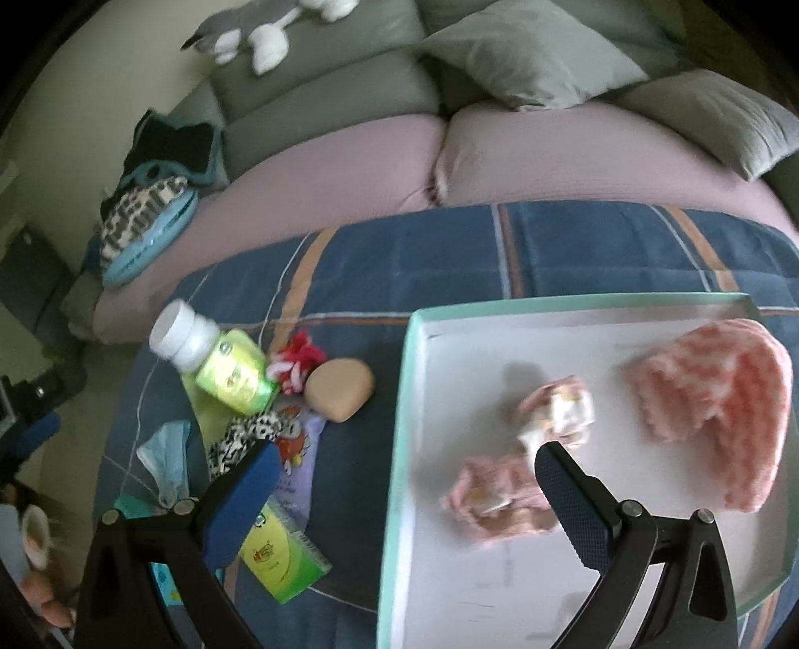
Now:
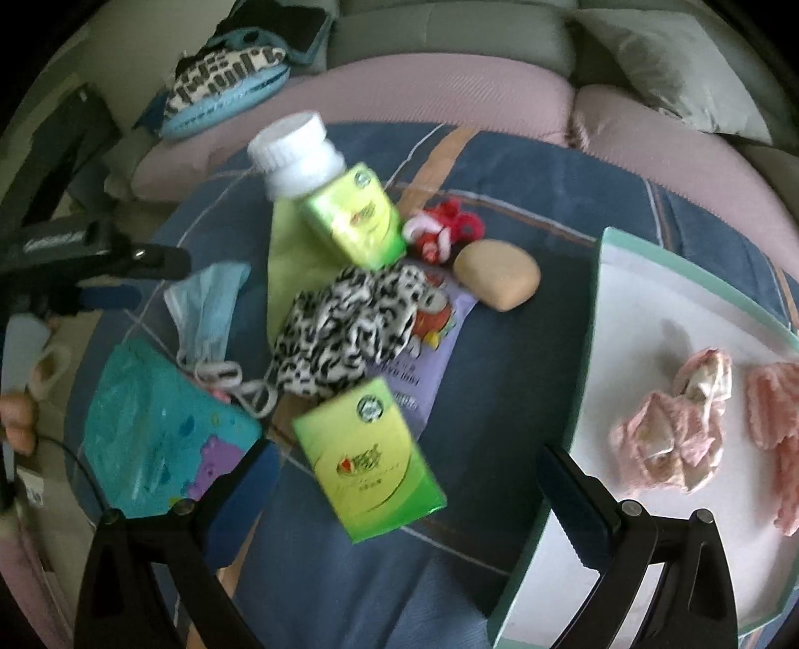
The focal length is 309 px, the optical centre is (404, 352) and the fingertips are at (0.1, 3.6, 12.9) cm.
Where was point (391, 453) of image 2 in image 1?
[277, 544]
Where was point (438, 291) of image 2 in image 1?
[296, 420]
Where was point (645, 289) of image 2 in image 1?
[480, 342]
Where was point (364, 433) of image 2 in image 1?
[260, 534]
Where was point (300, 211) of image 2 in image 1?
[197, 384]
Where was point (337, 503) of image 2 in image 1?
[261, 579]
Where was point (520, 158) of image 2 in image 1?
[363, 251]
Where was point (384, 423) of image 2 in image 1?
[268, 526]
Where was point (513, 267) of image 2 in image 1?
[340, 385]
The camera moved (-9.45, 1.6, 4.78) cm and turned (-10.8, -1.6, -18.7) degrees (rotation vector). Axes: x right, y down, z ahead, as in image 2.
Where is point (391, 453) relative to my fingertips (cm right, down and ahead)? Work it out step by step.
Same point in image 1: (277, 544)
Lens distortion: too large to triangulate
Estimated depth ≈ 11.8 cm
Right of the camera = (x - centre x) * depth / focal length = (391 - 404) * 11.8 / 309 = -0.5 cm
Down from the camera = (y - centre y) * depth / focal length = (453 - 352) * 11.8 / 309 = 3.9 cm
From the fingertips = (right, down, depth) - fingertips = (-0.5, 3.9, 11.8) - (0.1, 3.6, 12.9) = (-0.6, 0.3, -1.1) cm
If I closed now, would that point be between the fingertips? yes
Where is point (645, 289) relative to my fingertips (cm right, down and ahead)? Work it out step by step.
Same point in image 1: (480, 342)
Lens distortion: too large to triangulate
Estimated depth ≈ 15.3 cm
Right of the camera ≈ 15.8 cm
Down from the camera ≈ -4.1 cm
From the fingertips = (right, down, depth) - fingertips = (15.8, -4.1, 15.3) - (0.1, 3.6, 12.9) = (15.7, -7.7, 2.4) cm
If I closed now, would that point be between the fingertips? no
